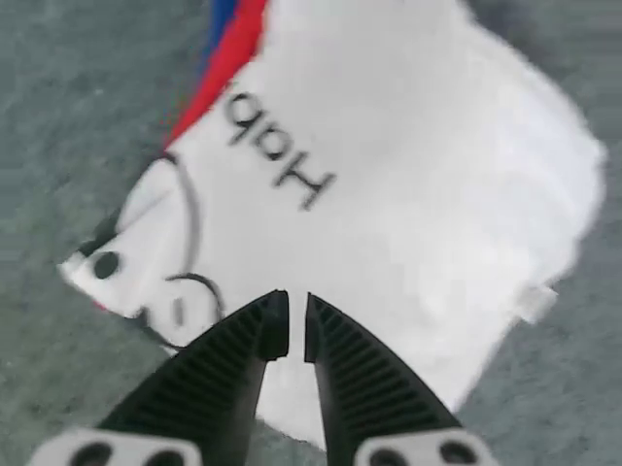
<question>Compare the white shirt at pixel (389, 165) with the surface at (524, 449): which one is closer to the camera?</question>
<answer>The white shirt at pixel (389, 165).</answer>
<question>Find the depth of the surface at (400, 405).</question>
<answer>8.8 cm.</answer>
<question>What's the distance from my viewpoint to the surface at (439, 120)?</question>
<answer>18.4 cm.</answer>
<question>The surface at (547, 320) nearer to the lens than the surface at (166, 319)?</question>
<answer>No.</answer>
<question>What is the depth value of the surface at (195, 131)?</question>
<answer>17.6 cm.</answer>
